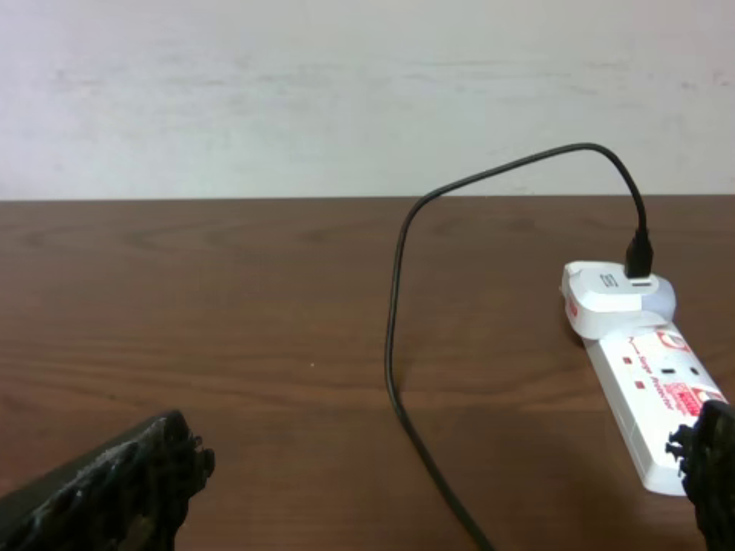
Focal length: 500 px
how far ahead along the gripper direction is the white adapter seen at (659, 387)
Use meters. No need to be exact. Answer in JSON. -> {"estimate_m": 0.17}
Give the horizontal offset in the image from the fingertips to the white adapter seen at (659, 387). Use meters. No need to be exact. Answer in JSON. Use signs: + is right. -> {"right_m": 0.13}
